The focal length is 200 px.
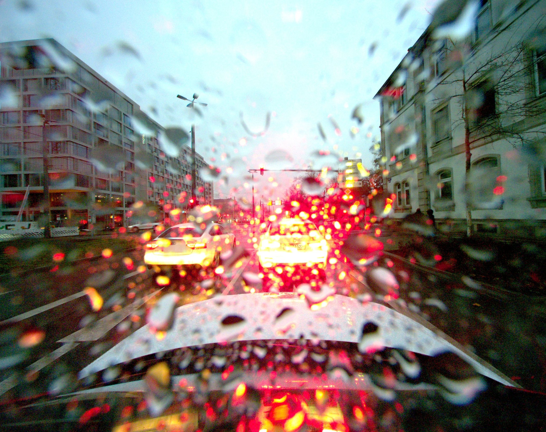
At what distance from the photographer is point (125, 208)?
175 feet

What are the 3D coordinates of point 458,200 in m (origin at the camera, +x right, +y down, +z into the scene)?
(9.81, -0.76, 11.02)

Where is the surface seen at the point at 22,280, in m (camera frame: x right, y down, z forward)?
(-6.84, 1.74, 5.49)

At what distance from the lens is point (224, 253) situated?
612 centimetres

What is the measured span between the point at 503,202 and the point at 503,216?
58cm

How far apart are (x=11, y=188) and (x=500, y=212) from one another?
69.3m

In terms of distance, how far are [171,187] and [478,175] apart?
260 feet

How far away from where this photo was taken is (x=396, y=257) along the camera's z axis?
7.07 metres

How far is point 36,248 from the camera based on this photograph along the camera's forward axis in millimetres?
12718

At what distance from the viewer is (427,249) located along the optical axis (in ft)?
20.2

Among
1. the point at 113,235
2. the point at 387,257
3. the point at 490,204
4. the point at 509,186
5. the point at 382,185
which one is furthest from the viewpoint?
the point at 113,235

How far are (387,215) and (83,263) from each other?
19.8 m

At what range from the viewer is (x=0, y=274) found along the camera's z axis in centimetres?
544

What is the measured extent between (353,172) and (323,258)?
13.0 meters

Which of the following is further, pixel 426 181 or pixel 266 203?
pixel 266 203

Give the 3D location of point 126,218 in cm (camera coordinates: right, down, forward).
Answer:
(-3980, 93, 5421)

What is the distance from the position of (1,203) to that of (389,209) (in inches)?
2939

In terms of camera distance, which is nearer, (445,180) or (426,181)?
(445,180)

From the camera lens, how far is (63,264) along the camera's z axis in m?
6.68

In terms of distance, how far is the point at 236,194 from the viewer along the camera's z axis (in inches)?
1916

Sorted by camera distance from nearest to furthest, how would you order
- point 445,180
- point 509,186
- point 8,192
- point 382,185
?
point 509,186
point 445,180
point 382,185
point 8,192

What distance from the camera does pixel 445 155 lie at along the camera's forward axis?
11725 millimetres
